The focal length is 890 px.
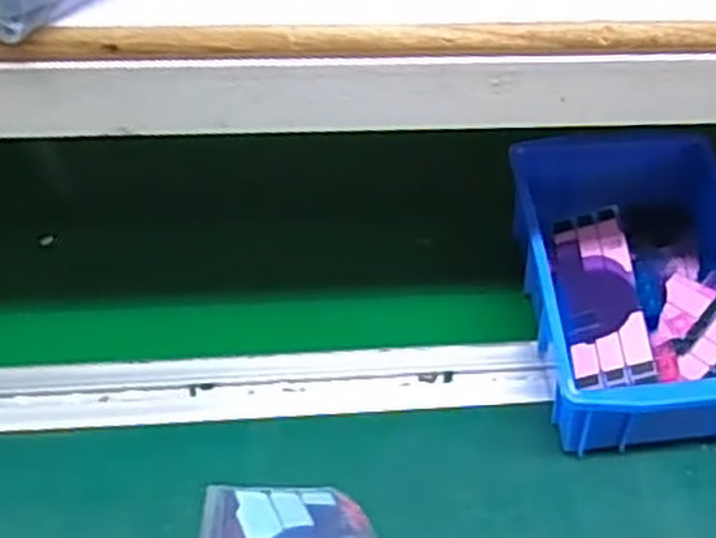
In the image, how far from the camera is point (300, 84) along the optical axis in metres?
0.386

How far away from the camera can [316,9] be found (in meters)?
0.388

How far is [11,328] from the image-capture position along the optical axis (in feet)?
1.972

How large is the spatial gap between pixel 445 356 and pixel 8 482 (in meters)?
0.239

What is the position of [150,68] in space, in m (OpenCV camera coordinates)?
(-0.081, -0.082, 0.378)

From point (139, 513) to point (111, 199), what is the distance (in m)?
0.541

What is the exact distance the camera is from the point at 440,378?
0.528 metres

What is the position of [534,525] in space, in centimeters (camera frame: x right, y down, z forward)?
(9.2, 13.2, 45.8)

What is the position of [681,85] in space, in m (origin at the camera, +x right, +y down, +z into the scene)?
(0.148, -0.084, 0.387)

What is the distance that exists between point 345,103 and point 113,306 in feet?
0.912

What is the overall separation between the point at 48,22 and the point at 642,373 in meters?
0.319

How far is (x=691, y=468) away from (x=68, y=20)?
0.373 metres

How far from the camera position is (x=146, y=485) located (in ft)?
1.598

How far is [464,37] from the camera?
364 mm

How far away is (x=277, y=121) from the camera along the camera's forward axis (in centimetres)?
39.9

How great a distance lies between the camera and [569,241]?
1.711ft

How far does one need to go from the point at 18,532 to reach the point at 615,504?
0.301 meters

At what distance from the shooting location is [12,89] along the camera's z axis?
0.394 metres
